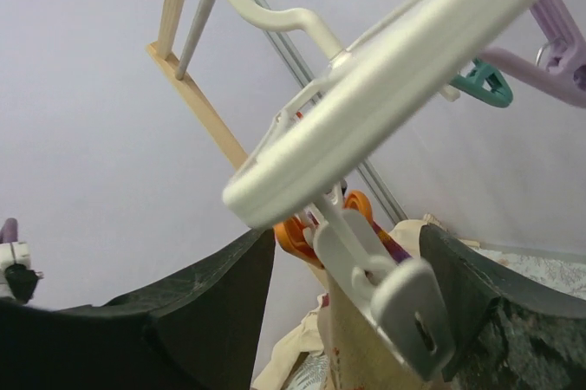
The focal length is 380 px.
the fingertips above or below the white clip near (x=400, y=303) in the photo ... above
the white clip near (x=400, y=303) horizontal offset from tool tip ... 1.3 centimetres to the right
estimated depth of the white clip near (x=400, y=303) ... 8.5 centimetres
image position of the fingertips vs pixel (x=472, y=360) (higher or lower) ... higher
